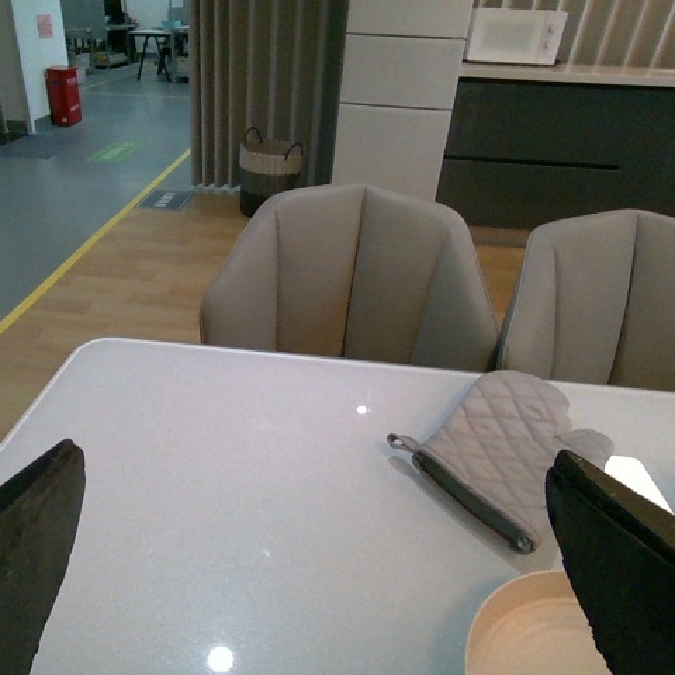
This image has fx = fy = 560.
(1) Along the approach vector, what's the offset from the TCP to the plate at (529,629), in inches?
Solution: About 7.2 inches.
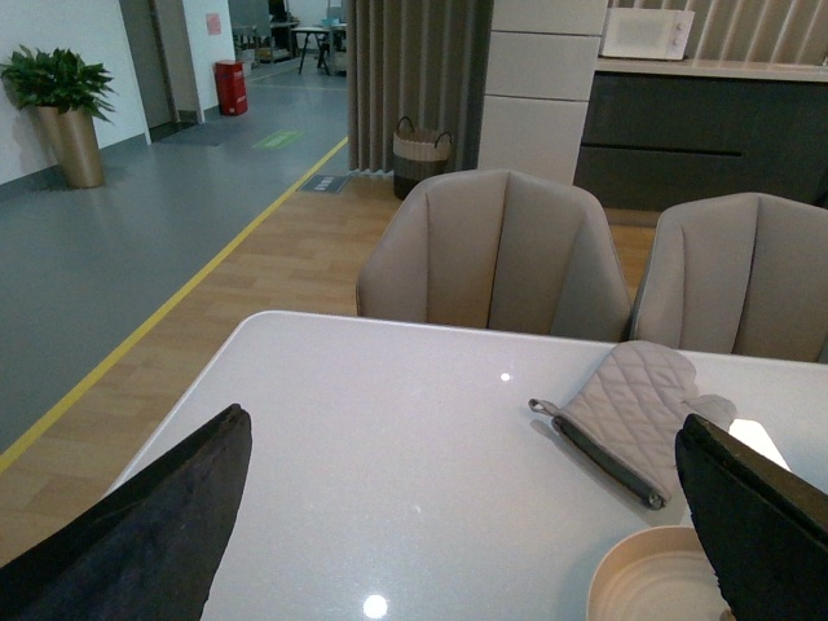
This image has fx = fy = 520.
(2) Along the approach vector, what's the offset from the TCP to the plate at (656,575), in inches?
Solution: About 7.4 inches.
